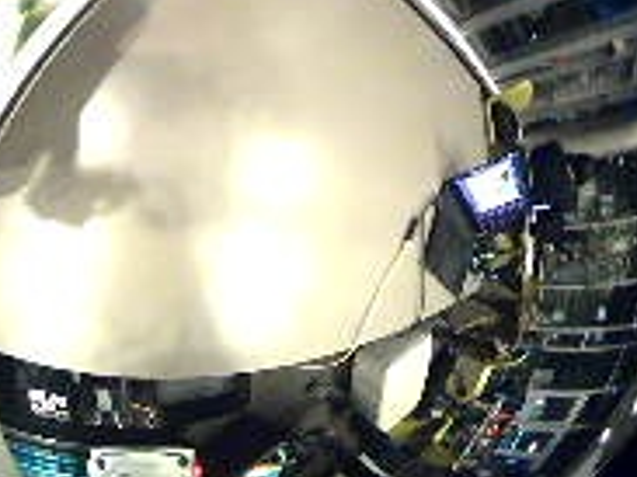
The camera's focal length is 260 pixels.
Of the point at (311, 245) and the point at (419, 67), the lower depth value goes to the point at (311, 245).
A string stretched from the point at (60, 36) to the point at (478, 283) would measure 56.2 inches.
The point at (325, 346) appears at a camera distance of 19.8 inches.
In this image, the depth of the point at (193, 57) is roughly 10.1 inches.
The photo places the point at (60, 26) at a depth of 3.3 inches.
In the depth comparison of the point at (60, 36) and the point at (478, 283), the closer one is the point at (60, 36).
